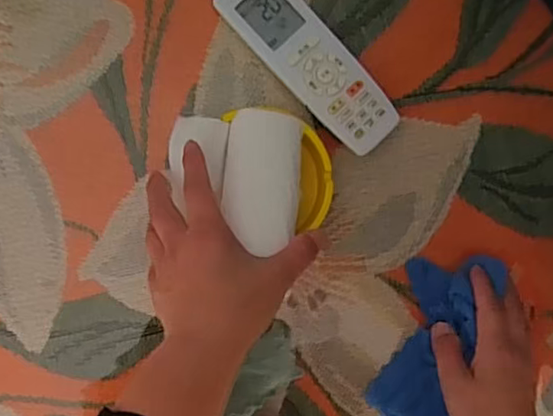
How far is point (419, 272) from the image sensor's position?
0.468 m

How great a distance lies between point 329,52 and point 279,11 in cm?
4.8

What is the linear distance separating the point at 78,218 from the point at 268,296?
6.85 inches

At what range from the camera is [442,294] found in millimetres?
463

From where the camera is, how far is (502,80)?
48.9 centimetres

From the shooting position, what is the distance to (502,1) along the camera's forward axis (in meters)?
0.489

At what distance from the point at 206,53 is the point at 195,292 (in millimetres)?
200

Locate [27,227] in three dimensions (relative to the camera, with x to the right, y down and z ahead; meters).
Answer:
(-0.182, 0.015, 0.447)

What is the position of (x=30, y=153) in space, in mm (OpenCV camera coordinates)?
(-179, -39, 448)

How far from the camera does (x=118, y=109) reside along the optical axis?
1.494 feet

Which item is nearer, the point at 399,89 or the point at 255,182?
the point at 255,182

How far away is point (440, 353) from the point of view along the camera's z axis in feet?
1.426

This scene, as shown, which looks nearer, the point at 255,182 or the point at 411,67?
the point at 255,182

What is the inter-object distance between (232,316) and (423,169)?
0.715 feet

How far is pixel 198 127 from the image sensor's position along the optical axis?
0.432 metres

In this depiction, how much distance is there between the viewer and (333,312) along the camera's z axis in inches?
18.54

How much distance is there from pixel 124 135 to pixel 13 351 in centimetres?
18.0

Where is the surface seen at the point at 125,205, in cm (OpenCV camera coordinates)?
(-11.3, -0.1, 45.4)

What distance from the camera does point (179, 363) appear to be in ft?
1.066

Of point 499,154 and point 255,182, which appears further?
point 499,154

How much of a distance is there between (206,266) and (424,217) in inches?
8.09
